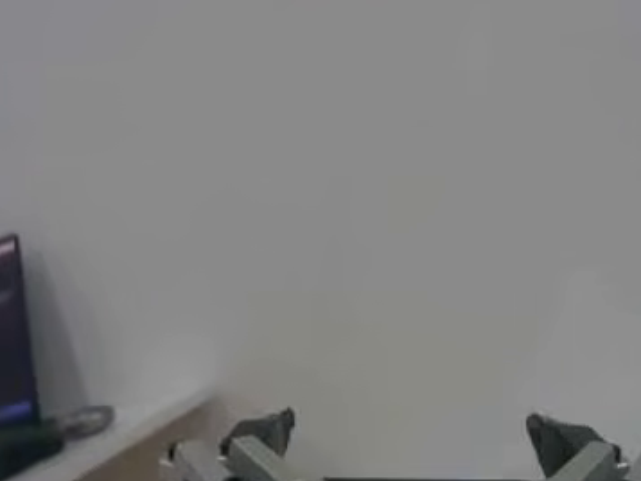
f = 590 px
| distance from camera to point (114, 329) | 80.7 cm |
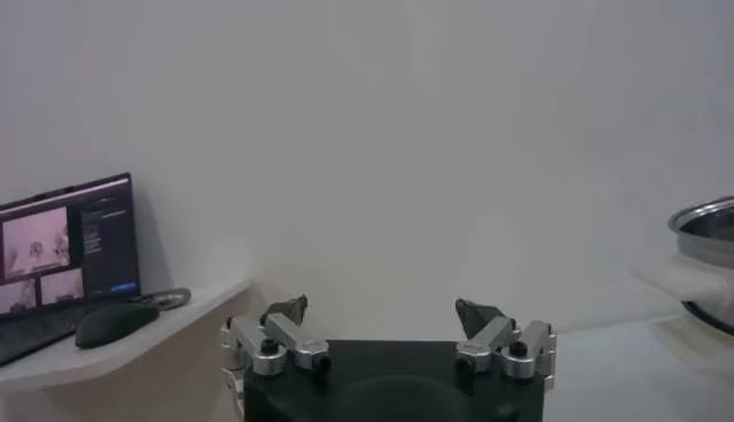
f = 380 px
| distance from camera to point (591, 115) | 62.5 cm |
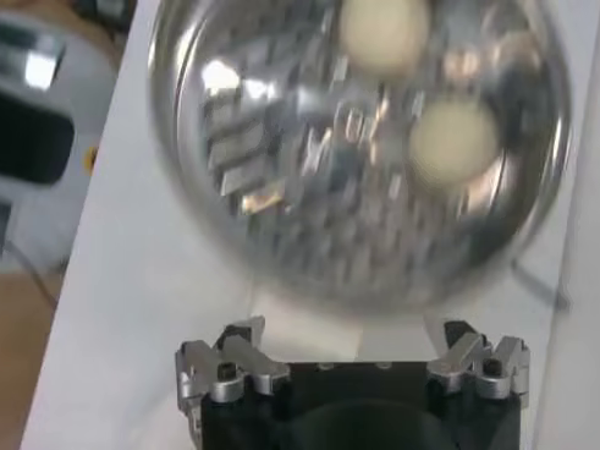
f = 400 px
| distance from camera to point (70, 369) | 43.2 cm |
